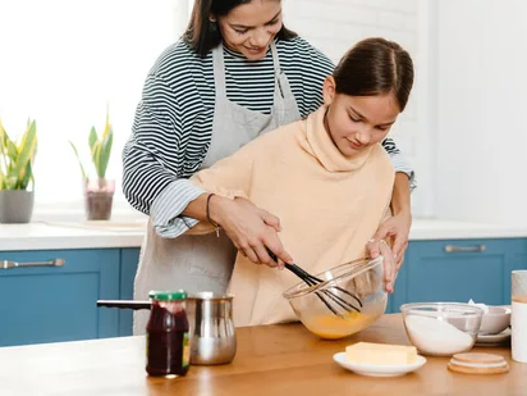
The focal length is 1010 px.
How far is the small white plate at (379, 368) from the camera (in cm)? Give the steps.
Endpoints: (332, 358), (425, 363)
Actual size: about 16.4 cm
Size in the image = sqrt((425 - 332)^2 + (363 - 358)^2) = 93 px
Depth = focal length * actual size / size in the image = 1010 * 16.4 / 93 = 178.1 cm
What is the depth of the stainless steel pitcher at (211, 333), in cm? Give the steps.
Endpoints: (209, 293), (213, 365)
Actual size: about 13.0 cm
Size in the image = sqrt((213 - 209)^2 + (365 - 293)^2) = 72 px
Depth = focal length * actual size / size in the image = 1010 * 13.0 / 72 = 182.4 cm
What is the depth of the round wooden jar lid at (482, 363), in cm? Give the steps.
Endpoints: (448, 363), (509, 365)
Actual size: about 11.1 cm
Size in the image = sqrt((509 - 448)^2 + (365 - 363)^2) = 61 px
Depth = focal length * actual size / size in the image = 1010 * 11.1 / 61 = 183.8 cm
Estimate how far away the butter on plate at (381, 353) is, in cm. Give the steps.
Endpoints: (344, 351), (417, 356)
Actual size: about 12.9 cm
Size in the image = sqrt((417 - 344)^2 + (356 - 351)^2) = 73 px
Depth = focal length * actual size / size in the image = 1010 * 12.9 / 73 = 178.5 cm
